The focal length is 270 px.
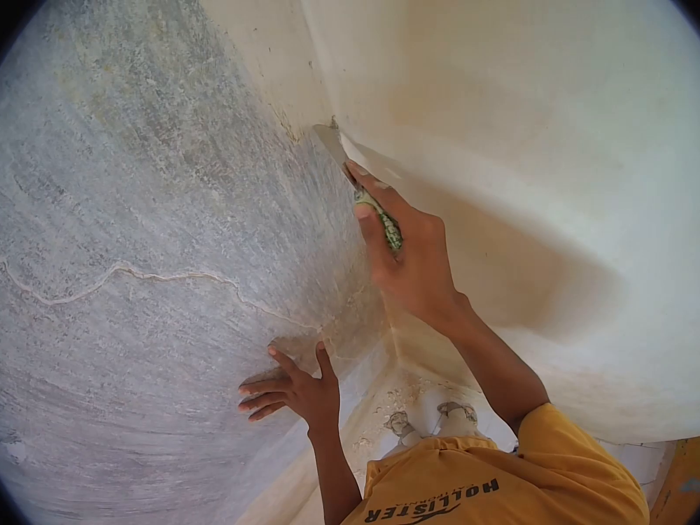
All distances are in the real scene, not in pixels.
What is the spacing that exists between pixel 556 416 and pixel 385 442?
1347mm

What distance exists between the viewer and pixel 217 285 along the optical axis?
215 mm

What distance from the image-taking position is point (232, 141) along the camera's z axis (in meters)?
0.175

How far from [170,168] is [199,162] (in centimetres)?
2.3

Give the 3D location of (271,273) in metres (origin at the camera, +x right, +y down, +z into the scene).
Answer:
(-0.083, 0.011, 0.276)

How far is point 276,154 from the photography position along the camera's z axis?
0.714 ft

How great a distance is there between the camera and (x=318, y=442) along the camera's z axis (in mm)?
363

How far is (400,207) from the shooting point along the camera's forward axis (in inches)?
8.96

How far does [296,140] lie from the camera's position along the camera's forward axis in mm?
229

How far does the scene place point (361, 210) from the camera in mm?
242

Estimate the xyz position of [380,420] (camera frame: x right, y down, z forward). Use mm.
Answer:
(165, 892, 1328)

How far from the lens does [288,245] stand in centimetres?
28.4

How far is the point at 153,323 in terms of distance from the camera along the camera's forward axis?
6.51 inches

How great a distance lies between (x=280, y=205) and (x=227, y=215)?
0.204 ft

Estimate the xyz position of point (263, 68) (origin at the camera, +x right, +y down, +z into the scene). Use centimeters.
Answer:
(-6.8, -15.1, 16.1)

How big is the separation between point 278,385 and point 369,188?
11.17 inches

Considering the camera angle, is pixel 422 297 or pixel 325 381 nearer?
pixel 422 297

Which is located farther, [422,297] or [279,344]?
[279,344]

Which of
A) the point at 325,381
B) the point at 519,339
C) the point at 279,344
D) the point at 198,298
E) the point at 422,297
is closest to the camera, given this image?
the point at 198,298

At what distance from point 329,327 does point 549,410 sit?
0.372 metres

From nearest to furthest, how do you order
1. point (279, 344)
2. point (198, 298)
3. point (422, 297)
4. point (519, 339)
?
point (198, 298) → point (422, 297) → point (279, 344) → point (519, 339)

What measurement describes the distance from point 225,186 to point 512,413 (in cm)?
42.9
